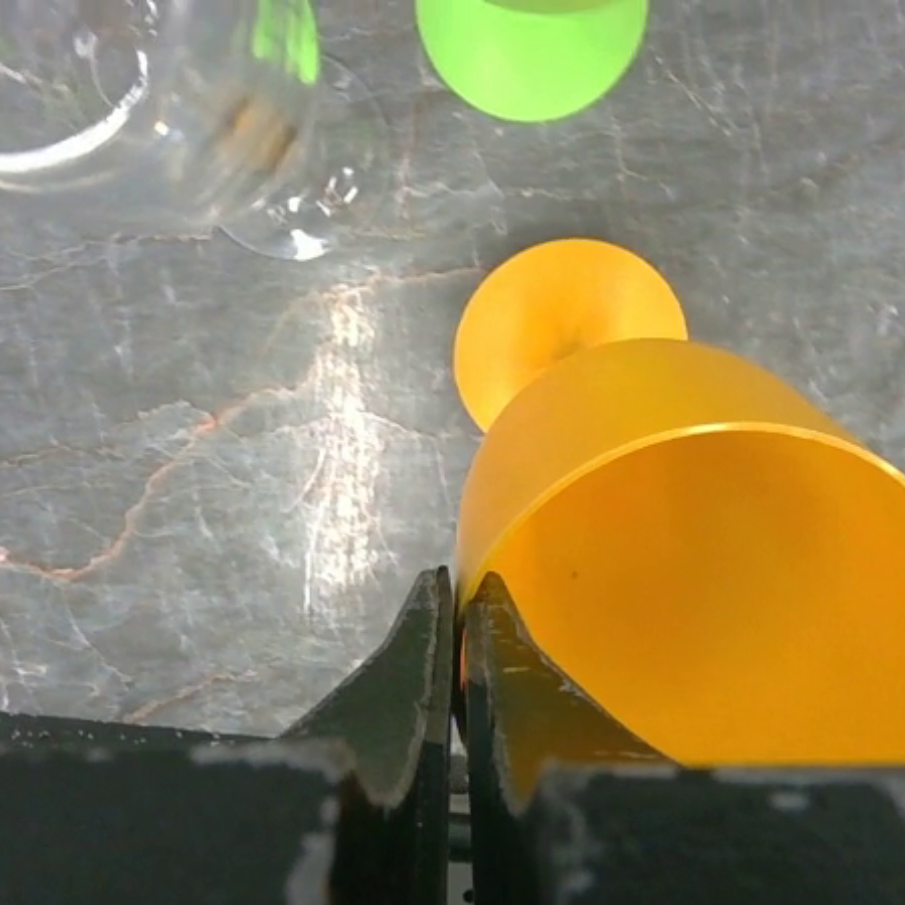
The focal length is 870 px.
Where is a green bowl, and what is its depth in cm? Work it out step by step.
Location: (527, 55)
Edge pixels: (431, 61), (630, 61)
Apparent span = 630 - 431 = 199 px
Real span ~ 6.5 cm
Depth = focal length * real span / apparent span = 870 * 6.5 / 199 = 28.4 cm
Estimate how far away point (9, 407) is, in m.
0.313
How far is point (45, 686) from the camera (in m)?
0.335
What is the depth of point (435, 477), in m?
0.315
